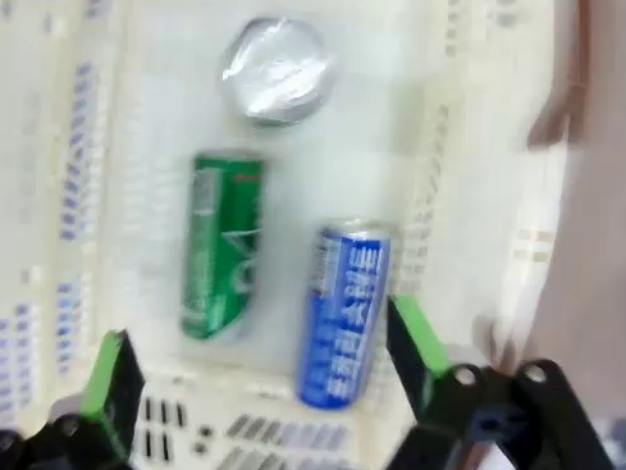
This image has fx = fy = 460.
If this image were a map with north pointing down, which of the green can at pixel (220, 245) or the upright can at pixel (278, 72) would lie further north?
The green can.
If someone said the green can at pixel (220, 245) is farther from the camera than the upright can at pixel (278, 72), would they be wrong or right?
Right.
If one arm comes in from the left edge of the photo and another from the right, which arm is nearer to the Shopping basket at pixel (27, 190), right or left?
Left.
